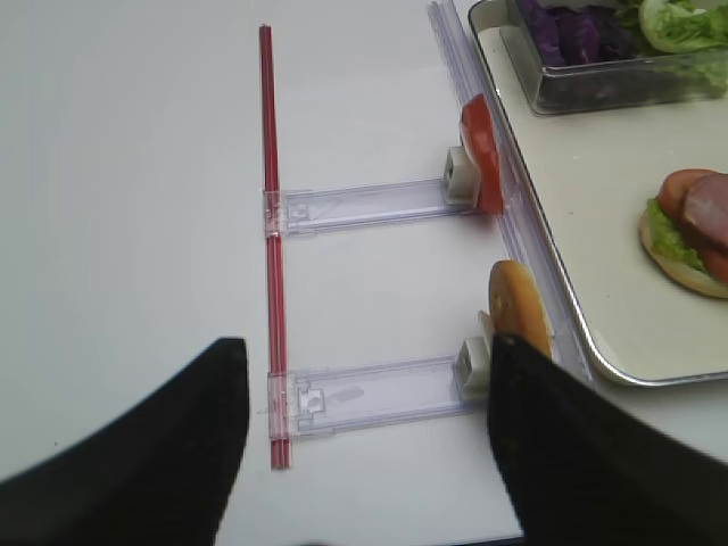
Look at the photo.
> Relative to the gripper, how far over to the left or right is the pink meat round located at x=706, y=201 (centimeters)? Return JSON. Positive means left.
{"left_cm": -21.8}
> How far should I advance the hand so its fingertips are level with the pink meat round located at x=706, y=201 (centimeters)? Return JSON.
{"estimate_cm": 23.8}
